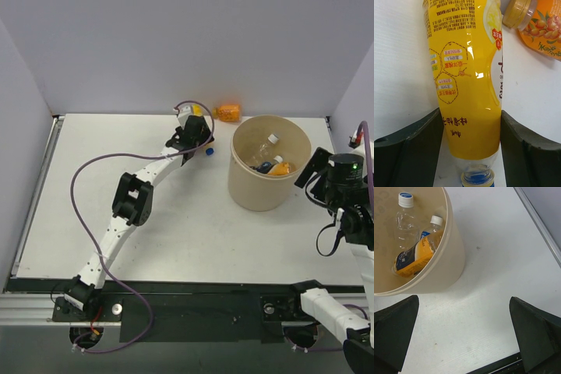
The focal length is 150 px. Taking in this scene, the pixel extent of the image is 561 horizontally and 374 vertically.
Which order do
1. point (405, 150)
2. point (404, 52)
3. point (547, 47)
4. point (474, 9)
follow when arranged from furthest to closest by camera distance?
point (547, 47), point (404, 52), point (474, 9), point (405, 150)

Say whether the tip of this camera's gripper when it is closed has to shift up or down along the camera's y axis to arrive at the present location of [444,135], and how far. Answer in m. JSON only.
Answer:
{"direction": "down", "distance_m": 0.023}

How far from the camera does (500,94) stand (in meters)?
0.12

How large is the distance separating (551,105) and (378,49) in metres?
0.24

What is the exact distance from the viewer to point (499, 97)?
0.390 ft

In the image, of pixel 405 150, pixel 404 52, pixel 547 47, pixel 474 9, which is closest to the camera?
pixel 405 150

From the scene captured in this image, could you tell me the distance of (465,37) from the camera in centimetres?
10.1

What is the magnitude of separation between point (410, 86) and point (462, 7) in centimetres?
8.5

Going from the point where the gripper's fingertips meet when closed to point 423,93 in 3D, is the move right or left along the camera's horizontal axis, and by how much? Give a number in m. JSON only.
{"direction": "left", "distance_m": 0.046}

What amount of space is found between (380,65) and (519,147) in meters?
0.13

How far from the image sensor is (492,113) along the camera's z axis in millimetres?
116

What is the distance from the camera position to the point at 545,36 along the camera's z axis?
7.12 inches

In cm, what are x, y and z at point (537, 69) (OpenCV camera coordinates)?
(10.6, -3.7, 22.7)

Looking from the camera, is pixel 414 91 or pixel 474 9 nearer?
pixel 474 9

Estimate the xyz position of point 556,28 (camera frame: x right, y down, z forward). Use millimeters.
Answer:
(103, -75, 170)

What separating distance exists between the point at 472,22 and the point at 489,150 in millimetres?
97

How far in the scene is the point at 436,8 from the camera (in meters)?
0.10

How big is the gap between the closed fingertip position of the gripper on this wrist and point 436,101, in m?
0.04

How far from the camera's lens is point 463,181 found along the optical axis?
0.14 metres

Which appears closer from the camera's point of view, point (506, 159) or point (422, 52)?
point (506, 159)

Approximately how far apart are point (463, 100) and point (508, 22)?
0.450 ft

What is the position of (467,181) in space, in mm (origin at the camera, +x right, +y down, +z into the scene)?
(0, 77, 133)

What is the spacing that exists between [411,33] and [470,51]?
8.1cm

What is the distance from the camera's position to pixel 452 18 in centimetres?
10.0

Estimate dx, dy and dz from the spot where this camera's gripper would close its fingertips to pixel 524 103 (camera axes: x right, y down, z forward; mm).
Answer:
(76, -5, 59)

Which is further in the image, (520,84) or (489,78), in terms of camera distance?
(520,84)

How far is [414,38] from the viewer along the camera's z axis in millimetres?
153
